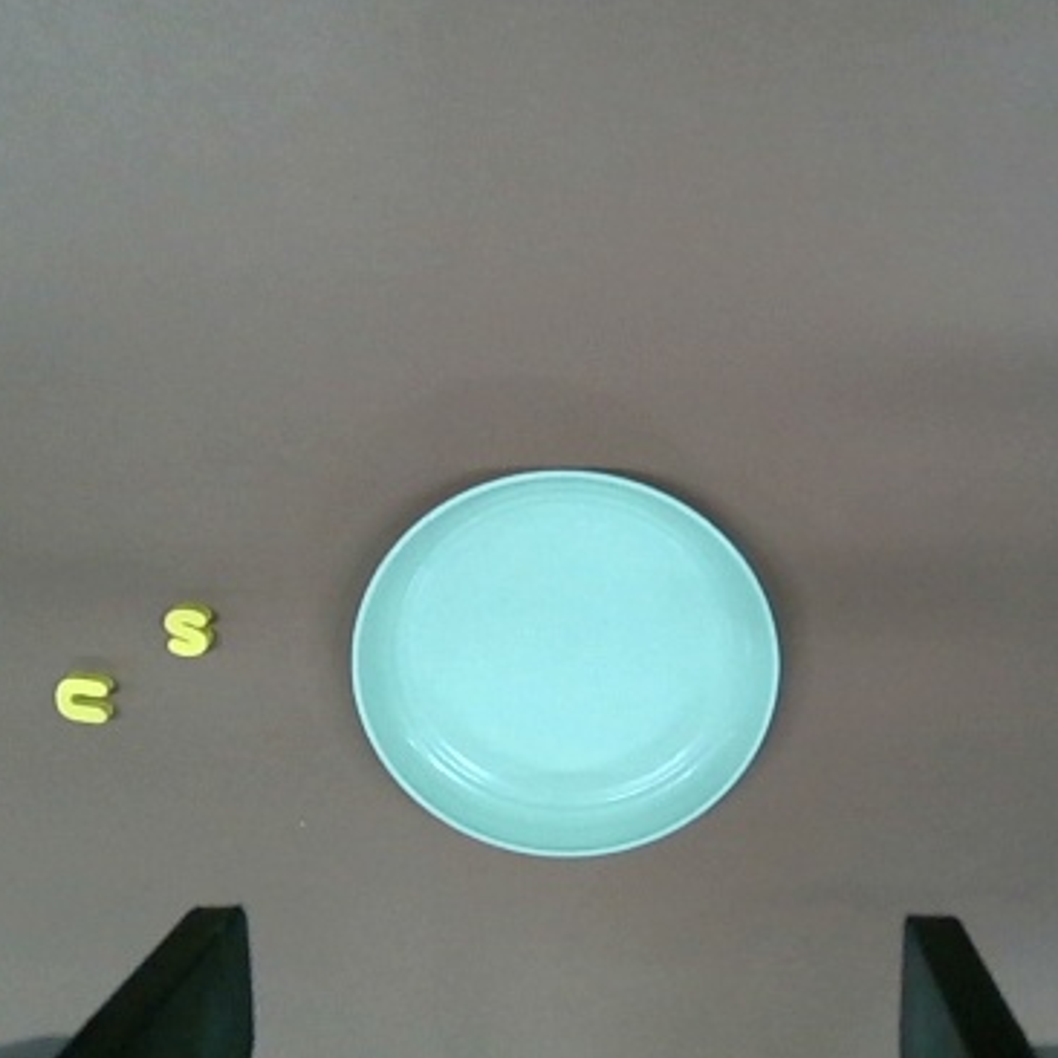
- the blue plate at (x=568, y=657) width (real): 7.8 inches.
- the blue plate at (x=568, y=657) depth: 21.4 inches.
